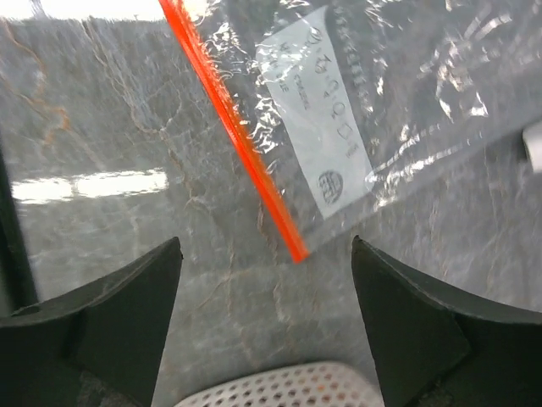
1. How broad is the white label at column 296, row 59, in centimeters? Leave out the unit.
5.0
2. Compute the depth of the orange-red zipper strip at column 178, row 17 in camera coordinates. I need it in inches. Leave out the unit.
8.2
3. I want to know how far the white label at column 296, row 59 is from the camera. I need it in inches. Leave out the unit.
9.0
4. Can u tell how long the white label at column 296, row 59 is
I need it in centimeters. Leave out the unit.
13.8
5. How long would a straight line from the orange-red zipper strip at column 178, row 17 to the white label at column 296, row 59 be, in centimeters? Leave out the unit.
8.2
